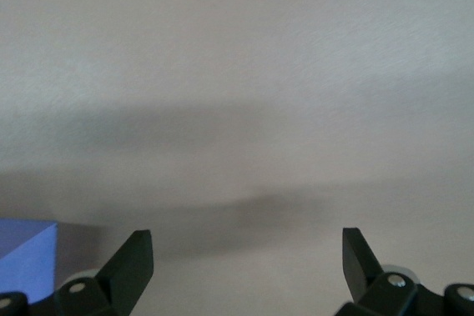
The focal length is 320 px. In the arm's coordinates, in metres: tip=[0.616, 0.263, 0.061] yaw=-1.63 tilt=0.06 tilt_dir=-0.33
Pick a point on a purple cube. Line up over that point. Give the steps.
Purple cube: at (26, 258)
Where the gripper would land: (251, 198)
Gap right in the picture ≈ -0.139 m
Gap up in the picture ≈ -0.027 m
Picture right, in the arm's axes = (cos(yaw), sin(yaw)) = (cos(-1.63), sin(-1.63)) = (-0.059, -0.998)
Picture up, in the arm's axes = (-sin(yaw), cos(yaw)) = (0.998, -0.059)
Move = gap right × picture right + gap up × picture up = -0.139 × (-0.059, -0.998) + (-0.027) × (0.998, -0.059) = (-0.019, 0.140) m
Goal = tip + move = (0.616, 0.263) + (-0.019, 0.140) = (0.597, 0.403) m
Length of the move = √((-0.019)² + 0.140²) = 0.141 m
Lined up to begin with (within 0.02 m)? 0.141 ≥ 0.02, so no
